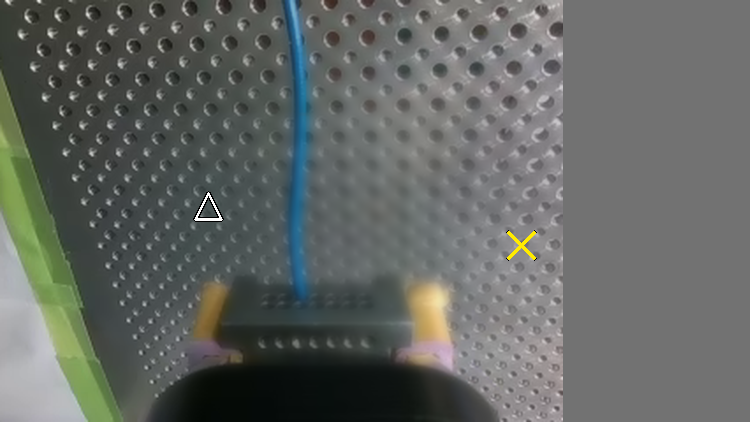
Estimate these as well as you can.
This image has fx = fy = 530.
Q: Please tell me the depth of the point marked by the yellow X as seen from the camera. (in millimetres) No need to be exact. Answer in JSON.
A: {"answer_mm": 353}
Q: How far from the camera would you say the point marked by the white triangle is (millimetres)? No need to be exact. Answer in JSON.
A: {"answer_mm": 383}
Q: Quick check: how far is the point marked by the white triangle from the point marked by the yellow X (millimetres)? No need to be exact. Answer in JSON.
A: {"answer_mm": 220}
